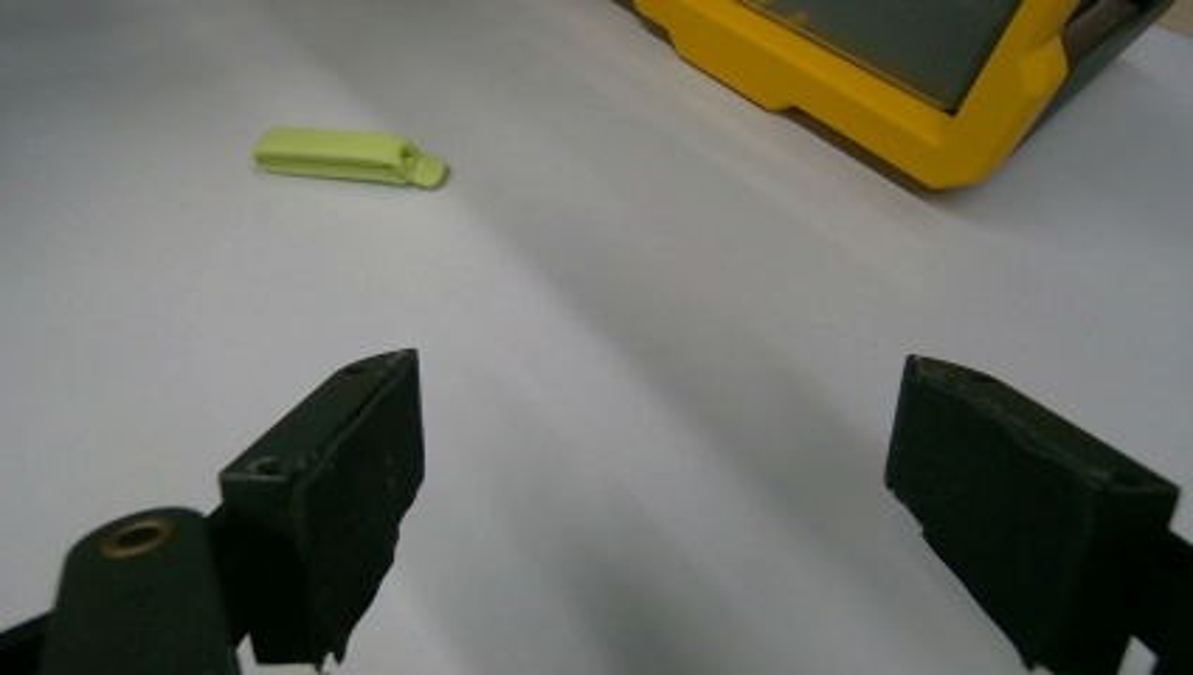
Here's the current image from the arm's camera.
* **approx. length of the lime-green clip:** 0.063m
